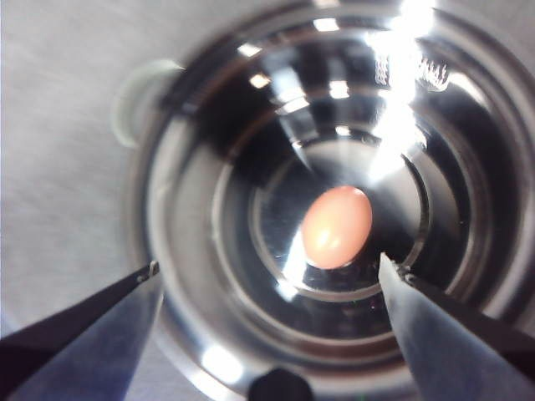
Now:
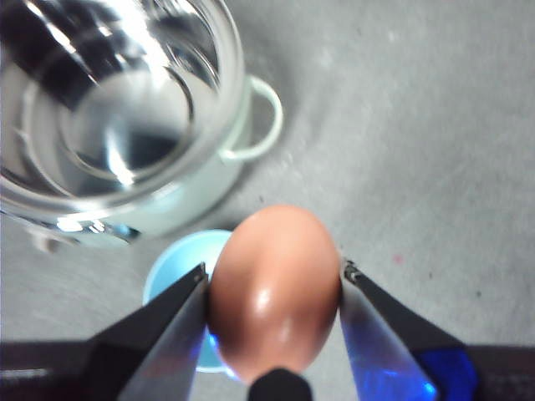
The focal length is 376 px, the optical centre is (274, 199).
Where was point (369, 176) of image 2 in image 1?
out of view
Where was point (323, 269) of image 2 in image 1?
moved
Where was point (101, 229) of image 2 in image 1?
out of view
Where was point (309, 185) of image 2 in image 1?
out of view
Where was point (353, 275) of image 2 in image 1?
on the gripper
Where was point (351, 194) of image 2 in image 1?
out of view
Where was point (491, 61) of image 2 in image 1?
out of view
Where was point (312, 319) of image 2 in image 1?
moved
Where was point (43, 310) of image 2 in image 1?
out of view
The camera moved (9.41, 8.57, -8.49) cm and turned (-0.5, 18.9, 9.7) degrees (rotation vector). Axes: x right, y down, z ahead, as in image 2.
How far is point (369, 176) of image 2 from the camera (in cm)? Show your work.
In image 1: out of view, so can't triangulate
Estimated depth ≈ 40.7 cm
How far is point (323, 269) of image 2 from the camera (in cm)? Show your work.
In image 1: it moved, so can't triangulate
Estimated depth ≈ 11.6 cm
